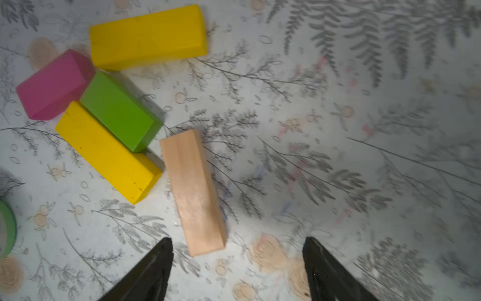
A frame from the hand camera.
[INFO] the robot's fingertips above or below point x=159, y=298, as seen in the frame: above
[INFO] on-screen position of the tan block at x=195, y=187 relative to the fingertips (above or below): above
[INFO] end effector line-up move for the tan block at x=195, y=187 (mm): left: 34 / up: 6
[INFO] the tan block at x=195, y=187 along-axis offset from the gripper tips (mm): 42
